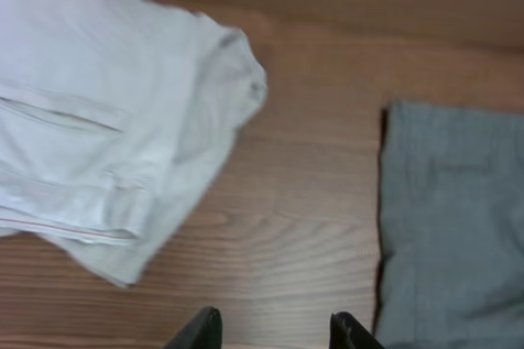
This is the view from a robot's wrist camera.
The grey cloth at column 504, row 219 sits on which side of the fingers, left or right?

right

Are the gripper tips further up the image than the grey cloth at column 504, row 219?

no

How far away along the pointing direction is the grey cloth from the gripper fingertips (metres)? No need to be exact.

approx. 0.28 m

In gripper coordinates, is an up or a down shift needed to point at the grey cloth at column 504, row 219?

down

